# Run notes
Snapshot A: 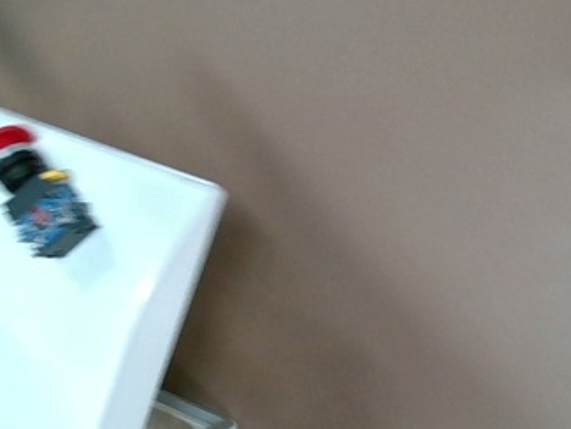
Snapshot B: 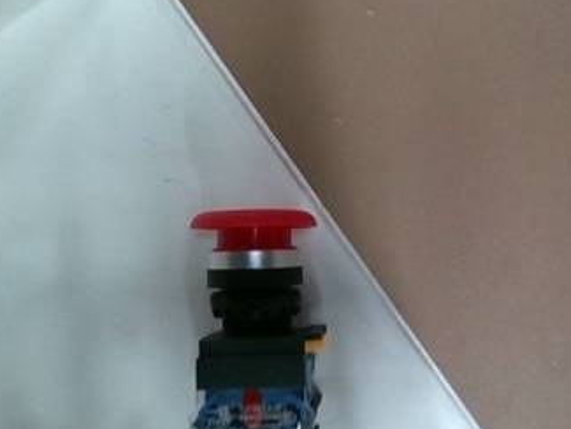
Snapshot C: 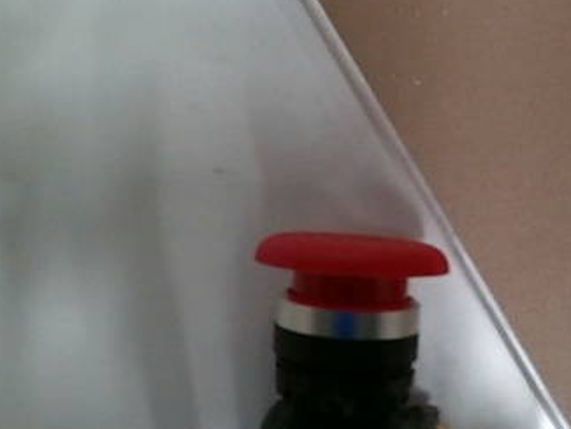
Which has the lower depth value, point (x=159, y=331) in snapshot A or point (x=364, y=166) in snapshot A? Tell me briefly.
Point (x=159, y=331) in snapshot A sits closer.
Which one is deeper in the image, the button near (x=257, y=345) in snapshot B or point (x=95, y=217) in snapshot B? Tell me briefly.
That's point (x=95, y=217) in snapshot B.
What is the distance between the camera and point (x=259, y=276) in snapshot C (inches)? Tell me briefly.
About 6.3 in.
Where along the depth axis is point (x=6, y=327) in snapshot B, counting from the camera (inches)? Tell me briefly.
It's roughly 9.7 in from the lens.
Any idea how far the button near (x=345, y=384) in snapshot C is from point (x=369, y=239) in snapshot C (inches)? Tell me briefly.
1.2 in
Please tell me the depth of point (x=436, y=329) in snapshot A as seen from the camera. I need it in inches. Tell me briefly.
Looks like 19.5 in.
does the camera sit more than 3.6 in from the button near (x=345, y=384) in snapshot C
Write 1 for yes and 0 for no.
1
